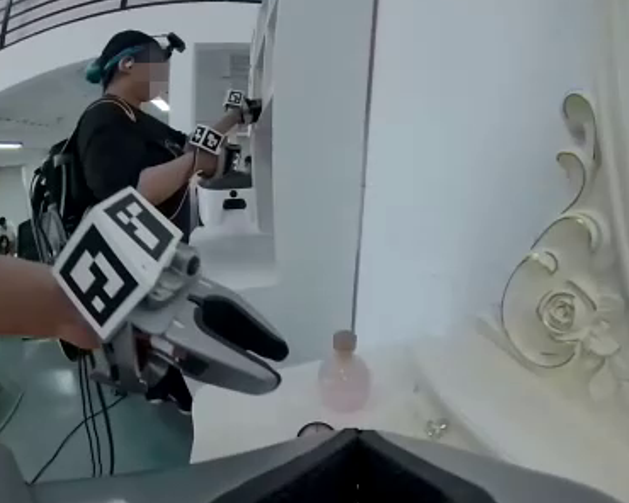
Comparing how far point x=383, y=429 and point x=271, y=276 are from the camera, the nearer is point x=383, y=429.
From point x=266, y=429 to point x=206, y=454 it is 3 inches.
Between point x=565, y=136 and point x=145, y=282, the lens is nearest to point x=145, y=282.
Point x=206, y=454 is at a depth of 10 inches.
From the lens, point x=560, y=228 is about 8 inches away.
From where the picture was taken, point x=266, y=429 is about 11 inches away.
